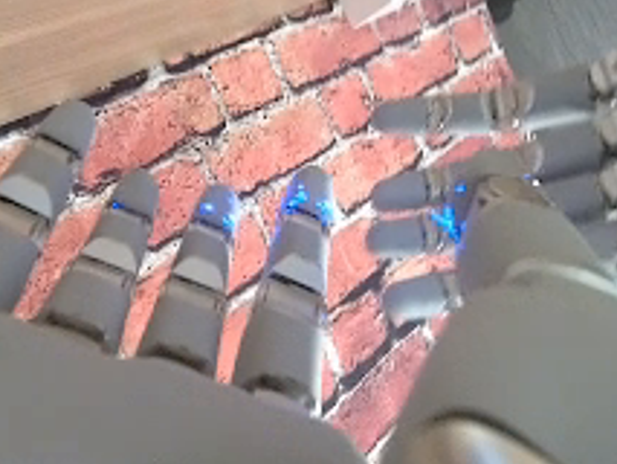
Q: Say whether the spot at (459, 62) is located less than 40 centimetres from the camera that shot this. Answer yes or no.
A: no
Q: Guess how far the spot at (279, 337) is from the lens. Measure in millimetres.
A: Roughly 124 millimetres from the viewpoint.
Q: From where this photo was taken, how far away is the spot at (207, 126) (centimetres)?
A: The camera is 62.6 centimetres from the spot at (207, 126).
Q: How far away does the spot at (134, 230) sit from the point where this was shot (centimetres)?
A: Close to 14.2 centimetres.
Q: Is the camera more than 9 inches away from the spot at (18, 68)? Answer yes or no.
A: yes
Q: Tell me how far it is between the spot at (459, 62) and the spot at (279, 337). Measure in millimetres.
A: Approximately 872 millimetres.
